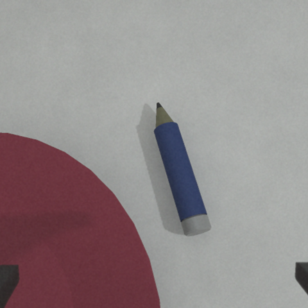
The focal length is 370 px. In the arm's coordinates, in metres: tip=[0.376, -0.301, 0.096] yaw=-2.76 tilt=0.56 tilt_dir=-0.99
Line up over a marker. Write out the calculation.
Marker: pixel (180, 175)
Where the gripper would land: (170, 281)
Error right in the picture ≈ 0.010 m
Error up in the picture ≈ 0.062 m
Picture right, in the arm's axes = (cos(yaw), sin(yaw)) = (cos(-2.76), sin(-2.76)) = (-0.928, -0.372)
Picture up, in the arm's axes = (-sin(yaw), cos(yaw)) = (0.372, -0.928)
Move = error right × picture right + error up × picture up = 0.010 × (-0.928, -0.372) + 0.062 × (0.372, -0.928) = (0.014, -0.061) m
Target = tip + move = (0.376, -0.301) + (0.014, -0.061) = (0.390, -0.362) m
Distance to move = √(0.014² + (-0.061)²) = 0.063 m
Lined up to begin with (within 0.02 m)? 0.063 ≥ 0.02, so no
